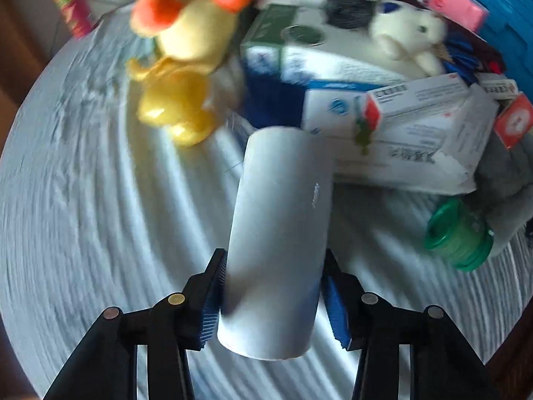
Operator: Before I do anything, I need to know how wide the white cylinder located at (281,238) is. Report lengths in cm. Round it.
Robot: 4cm
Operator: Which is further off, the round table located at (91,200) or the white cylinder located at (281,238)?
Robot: the round table
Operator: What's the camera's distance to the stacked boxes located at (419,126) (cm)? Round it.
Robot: 11cm
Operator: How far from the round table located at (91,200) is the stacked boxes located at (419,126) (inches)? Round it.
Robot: 10in
